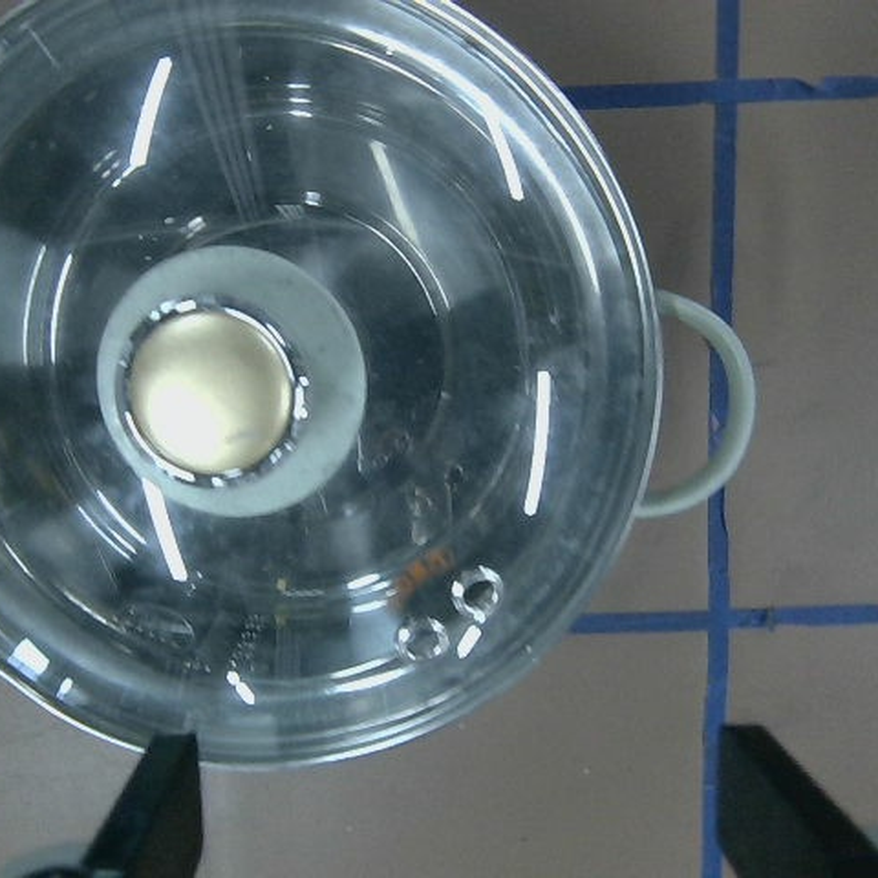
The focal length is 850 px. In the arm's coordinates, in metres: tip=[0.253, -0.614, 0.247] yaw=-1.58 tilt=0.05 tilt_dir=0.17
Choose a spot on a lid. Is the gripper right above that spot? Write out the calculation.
Lid: at (253, 346)
Spot straight below the gripper: (421, 529)
Offset right in the picture ≈ -0.042 m
Offset up in the picture ≈ 0.078 m
Picture right, in the arm's axes = (cos(yaw), sin(yaw)) = (cos(-1.58), sin(-1.58)) = (-0.009, -1.000)
Picture up, in the arm's axes = (-sin(yaw), cos(yaw)) = (1.000, -0.009)
Move = offset right · picture right + offset up · picture up = -0.042 · (-0.009, -1.000) + 0.078 · (1.000, -0.009) = (0.078, 0.041) m
Target = tip + move = (0.253, -0.614) + (0.078, 0.041) = (0.331, -0.573) m
Distance to move = √(0.078² + 0.041²) = 0.088 m
Lined up (within 0.02 m)? 0.088 ≥ 0.02, so no
